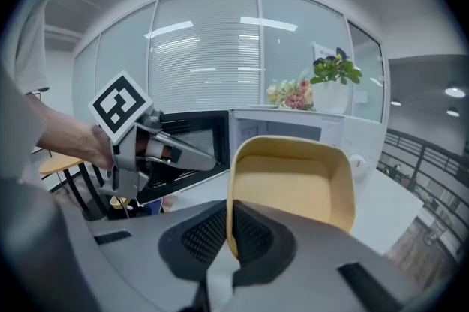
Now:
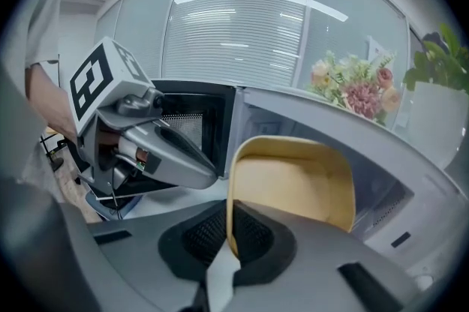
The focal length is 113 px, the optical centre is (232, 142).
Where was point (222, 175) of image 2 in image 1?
[229, 168]
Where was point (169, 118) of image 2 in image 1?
[195, 133]
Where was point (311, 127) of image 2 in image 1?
[269, 120]
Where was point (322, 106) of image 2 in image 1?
[270, 111]
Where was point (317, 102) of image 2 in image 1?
[268, 110]
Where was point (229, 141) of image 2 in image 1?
[229, 143]
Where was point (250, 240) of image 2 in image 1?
on the gripper
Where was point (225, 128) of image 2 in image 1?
[226, 135]
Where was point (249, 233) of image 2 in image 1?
on the gripper
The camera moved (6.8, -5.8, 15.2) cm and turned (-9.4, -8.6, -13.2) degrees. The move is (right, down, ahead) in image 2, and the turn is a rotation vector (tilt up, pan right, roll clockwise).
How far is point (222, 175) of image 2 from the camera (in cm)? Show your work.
Match in image 1: (229, 168)
Lens distortion: small
With the camera's turn undone = (229, 168) rotated by (9.4, 8.6, 13.2) degrees = (242, 150)
Disparity in y = 150 − 175 = -25 px
Pixels from centre = 150 − 142 = 8 px
Depth = (focal length × move down − pixels from centre × move ahead) / disparity = (113 × (-5.8) − 8 × 15.2) / (-25) = (-655.4 − 121.6) / (-25) = -777 / (-25) = 31.1 cm
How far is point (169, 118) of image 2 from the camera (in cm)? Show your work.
Match in image 1: (195, 133)
Lens distortion: too large to triangulate
Depth by eye ≈ 19.6 cm
